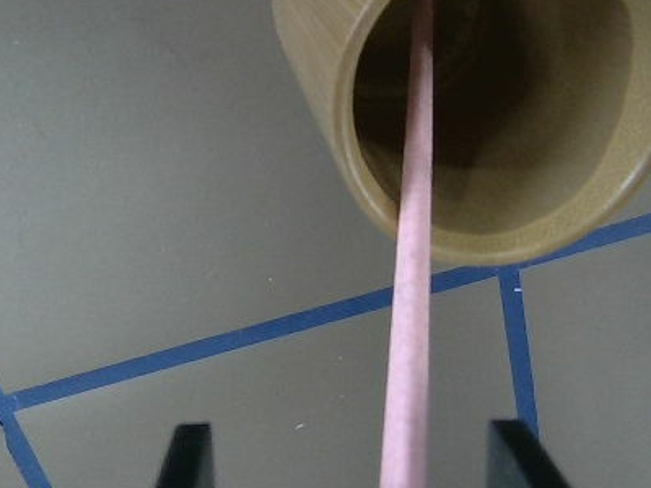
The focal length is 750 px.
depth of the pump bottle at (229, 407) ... Not found
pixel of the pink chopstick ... (412, 287)
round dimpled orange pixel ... Not found
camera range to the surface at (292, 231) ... 0.322m
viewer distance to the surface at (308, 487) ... 0.397m
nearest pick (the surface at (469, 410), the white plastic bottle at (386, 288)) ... No white plastic bottle in this image
